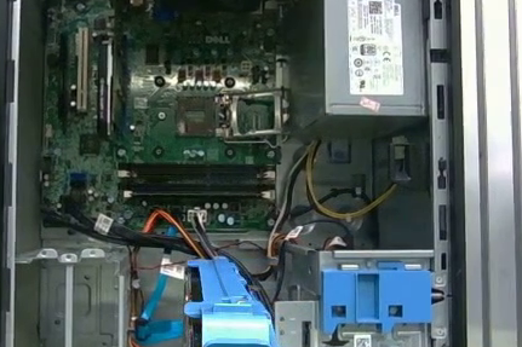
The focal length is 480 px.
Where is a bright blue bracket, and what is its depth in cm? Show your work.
Pixel: (386, 295)
Endpoints: (323, 298), (431, 296)
Size in the image = √((431 - 323)² + (298 - 296)²) = 108 px
Real size ≈ 8.1 cm
Depth = focal length · real size / size in the image = 480 · 8.1 / 108 = 36.0 cm
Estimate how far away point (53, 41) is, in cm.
50.3
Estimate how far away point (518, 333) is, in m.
0.531
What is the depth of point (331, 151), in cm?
51.8
